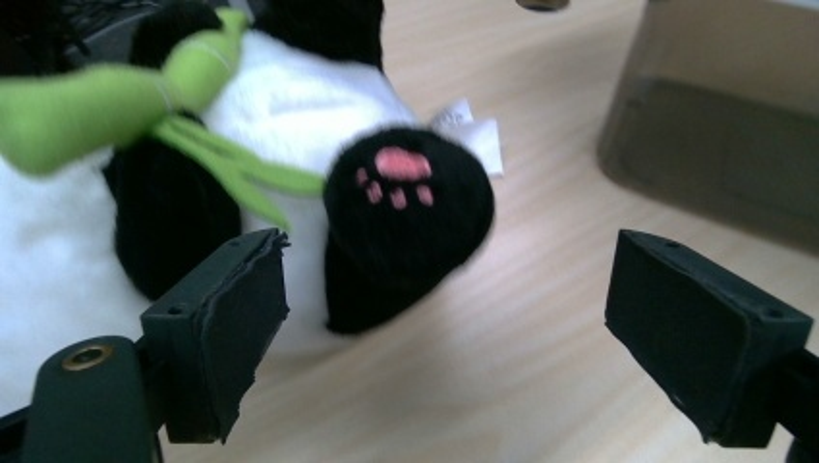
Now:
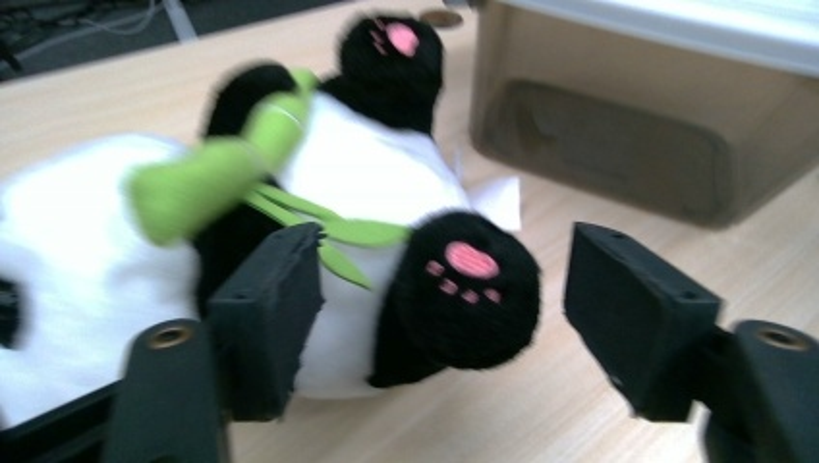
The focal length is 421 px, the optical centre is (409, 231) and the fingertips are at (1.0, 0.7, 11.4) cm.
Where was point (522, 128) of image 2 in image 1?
[665, 144]
